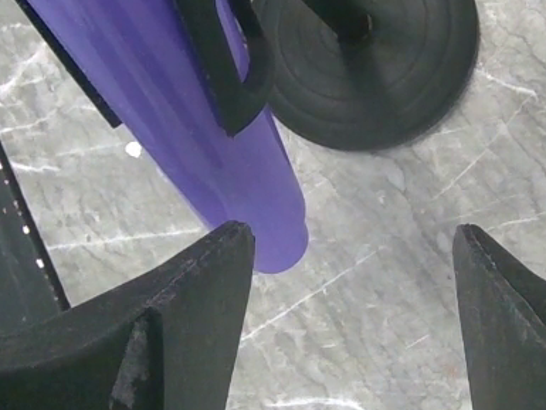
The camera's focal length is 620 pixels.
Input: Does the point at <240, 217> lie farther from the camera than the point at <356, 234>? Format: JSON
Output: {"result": false}
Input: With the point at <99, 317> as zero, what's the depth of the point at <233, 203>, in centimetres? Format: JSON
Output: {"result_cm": 7.9}
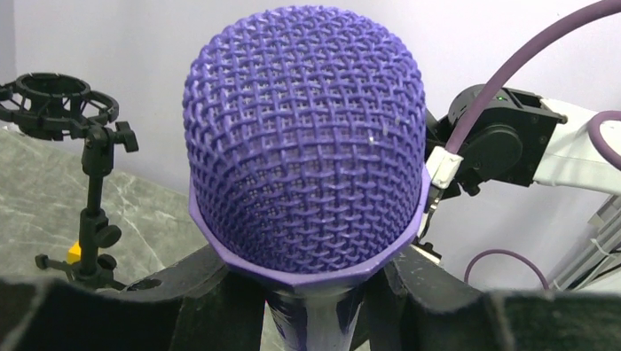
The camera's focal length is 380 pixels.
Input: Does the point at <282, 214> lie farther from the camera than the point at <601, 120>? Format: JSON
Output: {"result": false}
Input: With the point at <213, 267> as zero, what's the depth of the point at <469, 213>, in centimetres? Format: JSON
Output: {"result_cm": 57.1}
